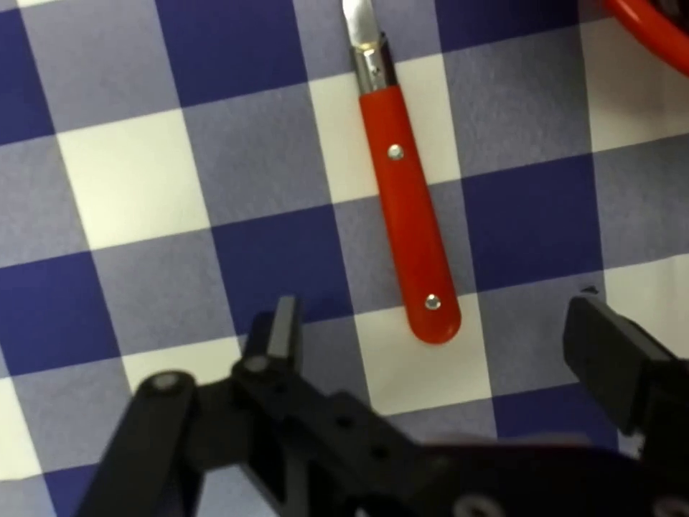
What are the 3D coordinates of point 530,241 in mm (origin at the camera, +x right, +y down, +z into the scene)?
(64, -6, 183)

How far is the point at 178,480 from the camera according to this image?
89 millimetres

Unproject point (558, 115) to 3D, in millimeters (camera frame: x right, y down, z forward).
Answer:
(70, -47, 174)

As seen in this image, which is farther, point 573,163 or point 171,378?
point 573,163

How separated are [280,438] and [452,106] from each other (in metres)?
0.121

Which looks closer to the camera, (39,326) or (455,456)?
(455,456)

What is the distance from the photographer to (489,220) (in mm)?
181

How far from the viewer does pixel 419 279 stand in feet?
0.582

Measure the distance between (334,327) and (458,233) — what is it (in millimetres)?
55

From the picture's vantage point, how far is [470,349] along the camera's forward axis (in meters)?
0.191

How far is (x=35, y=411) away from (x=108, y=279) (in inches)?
2.42

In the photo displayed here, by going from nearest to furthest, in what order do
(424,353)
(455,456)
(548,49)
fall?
(455,456) < (548,49) < (424,353)

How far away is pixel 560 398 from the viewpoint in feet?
0.637

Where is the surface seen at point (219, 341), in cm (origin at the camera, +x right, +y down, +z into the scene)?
(-4.6, 3.0, 19.3)

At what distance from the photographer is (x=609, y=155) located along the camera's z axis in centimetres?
17.6

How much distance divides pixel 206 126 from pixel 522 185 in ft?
0.356

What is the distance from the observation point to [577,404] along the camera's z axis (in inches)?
7.66

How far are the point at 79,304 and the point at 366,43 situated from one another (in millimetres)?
136

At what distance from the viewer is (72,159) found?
0.592ft

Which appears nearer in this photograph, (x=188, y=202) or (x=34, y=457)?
(x=188, y=202)

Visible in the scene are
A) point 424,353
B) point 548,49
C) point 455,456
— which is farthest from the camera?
point 424,353

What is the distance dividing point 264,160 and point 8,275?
4.05 inches

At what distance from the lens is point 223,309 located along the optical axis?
0.624 ft
